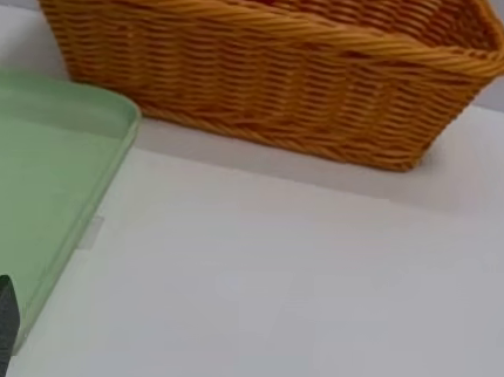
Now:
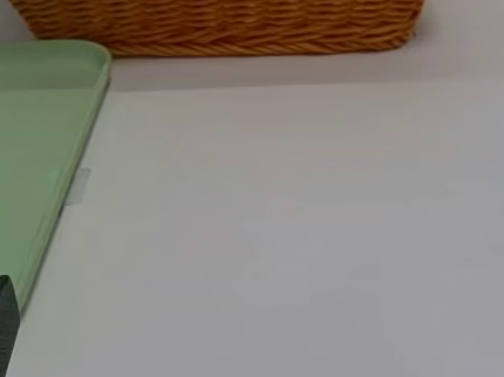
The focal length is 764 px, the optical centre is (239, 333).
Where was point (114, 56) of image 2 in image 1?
[143, 115]
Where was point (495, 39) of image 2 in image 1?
[491, 184]
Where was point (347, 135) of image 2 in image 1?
[348, 242]
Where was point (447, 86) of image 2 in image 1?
[443, 217]
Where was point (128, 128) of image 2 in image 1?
[145, 186]
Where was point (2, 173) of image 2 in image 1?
[19, 202]
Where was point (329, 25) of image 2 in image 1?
[348, 136]
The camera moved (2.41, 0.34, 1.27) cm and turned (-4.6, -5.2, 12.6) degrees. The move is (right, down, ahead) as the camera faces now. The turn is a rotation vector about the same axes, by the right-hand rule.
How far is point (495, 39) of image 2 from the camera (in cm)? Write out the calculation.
Same point in image 1: (491, 184)
Lens distortion: small
Corrected for the turn = (491, 184) rotated by (4.6, 5.2, -12.6) degrees = (528, 51)
Parallax in x = 528 - 495 = 33 px
Pixels from centre = 528 - 239 = 289 px
Depth = (focal length · move right - pixels from centre · move ahead) / parallax = (764 · 2.41 - 289 · 1.27) / 33 = (1841.24 - 367.03) / 33 = 1474.21 / 33 = 44.7 cm
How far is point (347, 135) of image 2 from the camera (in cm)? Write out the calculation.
Same point in image 1: (348, 242)
Lens distortion: small
Corrected for the turn = (348, 242) rotated by (4.6, 5.2, -12.6) degrees = (391, 147)
Parallax in x = 391 - 347 = 44 px
Pixels from centre = 391 - 239 = 152 px
Depth = (focal length · move right - pixels from centre · move ahead) / parallax = (764 · 2.41 - 152 · 1.27) / 44 = (1841.24 - 193.04) / 44 = 1648.2 / 44 = 37.5 cm
